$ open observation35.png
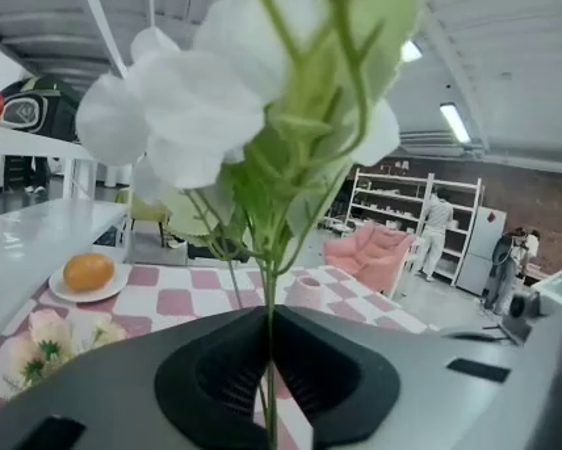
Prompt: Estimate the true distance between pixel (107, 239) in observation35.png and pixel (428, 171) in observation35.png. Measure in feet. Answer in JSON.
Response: {"answer_ft": 18.7}

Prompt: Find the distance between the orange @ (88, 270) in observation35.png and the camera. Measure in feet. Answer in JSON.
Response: {"answer_ft": 0.8}

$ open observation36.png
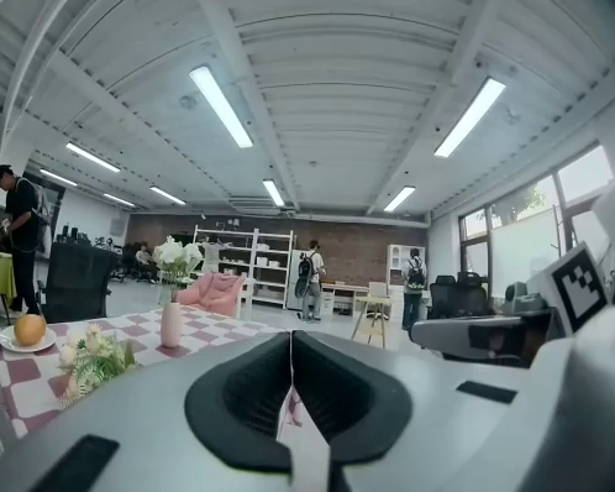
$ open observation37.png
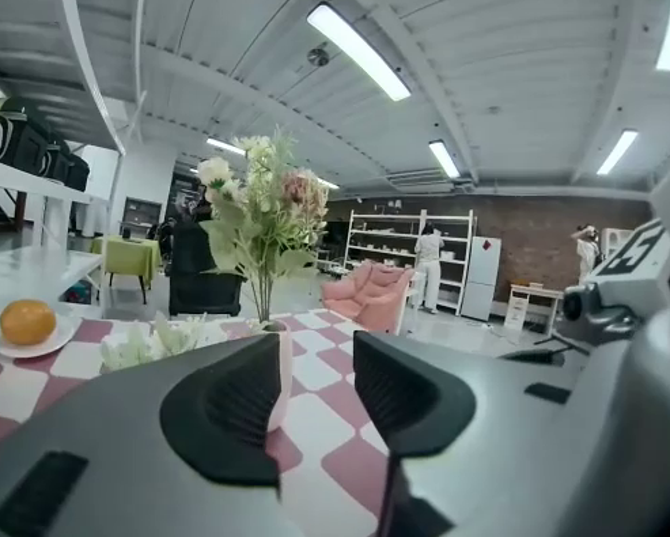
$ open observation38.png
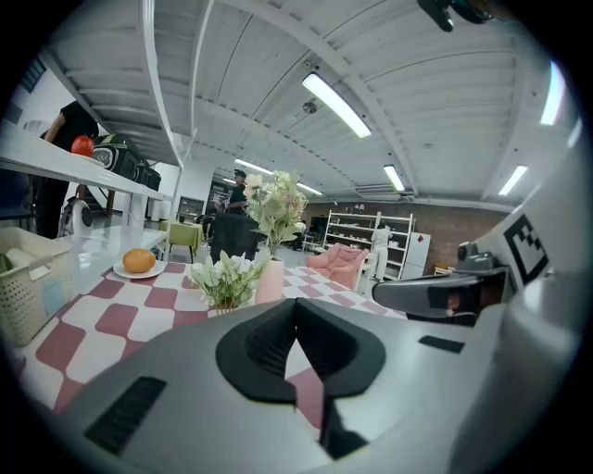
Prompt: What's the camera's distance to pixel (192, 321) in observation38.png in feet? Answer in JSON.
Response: {"answer_ft": 0.6}

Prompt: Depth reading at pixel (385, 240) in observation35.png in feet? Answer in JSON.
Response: {"answer_ft": 6.4}

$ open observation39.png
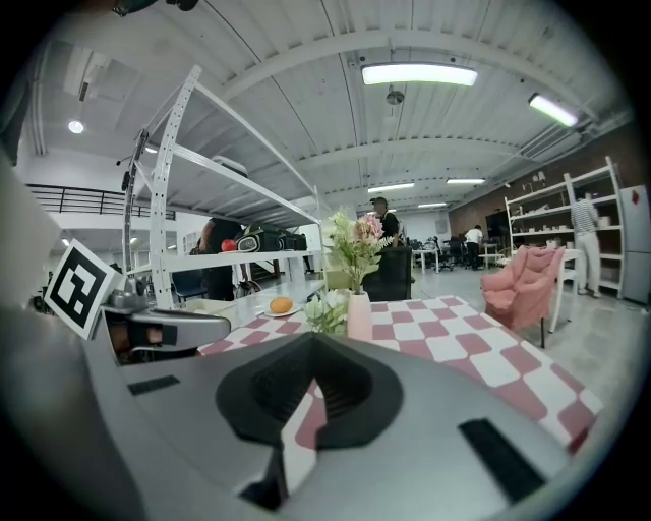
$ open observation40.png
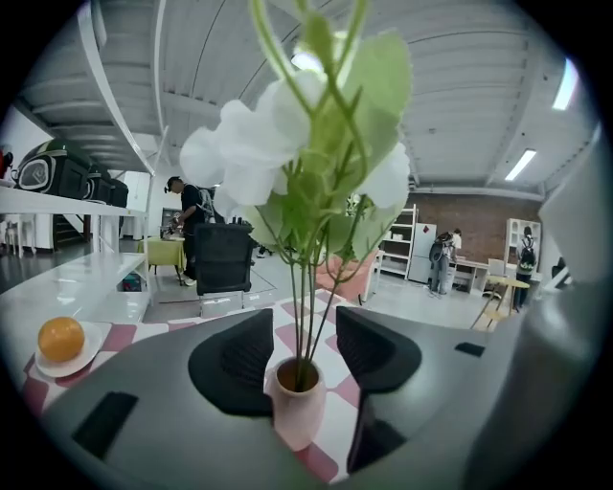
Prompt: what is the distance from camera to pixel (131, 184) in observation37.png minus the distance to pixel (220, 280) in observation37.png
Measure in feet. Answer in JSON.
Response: {"answer_ft": 5.4}

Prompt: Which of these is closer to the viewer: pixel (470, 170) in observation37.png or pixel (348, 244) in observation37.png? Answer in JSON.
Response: {"answer": "pixel (470, 170) in observation37.png"}

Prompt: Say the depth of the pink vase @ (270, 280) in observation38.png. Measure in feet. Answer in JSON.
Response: {"answer_ft": 0.9}

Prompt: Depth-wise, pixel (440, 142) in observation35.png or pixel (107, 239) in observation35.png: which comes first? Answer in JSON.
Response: {"answer": "pixel (107, 239) in observation35.png"}

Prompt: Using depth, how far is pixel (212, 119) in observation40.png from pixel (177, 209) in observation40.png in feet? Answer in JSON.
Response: {"answer_ft": 10.0}

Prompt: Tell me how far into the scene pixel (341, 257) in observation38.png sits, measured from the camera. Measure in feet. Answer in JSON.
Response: {"answer_ft": 6.9}

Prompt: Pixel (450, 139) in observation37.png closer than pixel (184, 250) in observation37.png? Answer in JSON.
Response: {"answer": false}

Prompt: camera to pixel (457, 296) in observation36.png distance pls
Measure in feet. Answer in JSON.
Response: {"answer_ft": 7.4}

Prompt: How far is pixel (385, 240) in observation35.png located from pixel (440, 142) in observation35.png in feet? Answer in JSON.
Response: {"answer_ft": 10.6}

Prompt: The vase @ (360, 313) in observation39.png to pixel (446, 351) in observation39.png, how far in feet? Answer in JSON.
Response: {"answer_ft": 0.7}

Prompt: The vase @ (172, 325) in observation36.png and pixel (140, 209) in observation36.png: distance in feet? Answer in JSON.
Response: {"answer_ft": 21.9}

